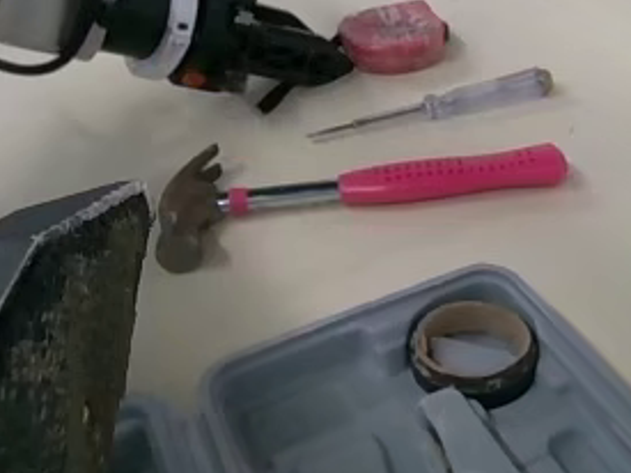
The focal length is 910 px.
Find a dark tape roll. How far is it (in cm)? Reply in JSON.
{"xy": [455, 318], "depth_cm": 31.5}
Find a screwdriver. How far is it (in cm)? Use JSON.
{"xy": [526, 86], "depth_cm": 45.9}
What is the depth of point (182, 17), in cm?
43.7
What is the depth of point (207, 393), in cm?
28.7
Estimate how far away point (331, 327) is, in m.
0.311
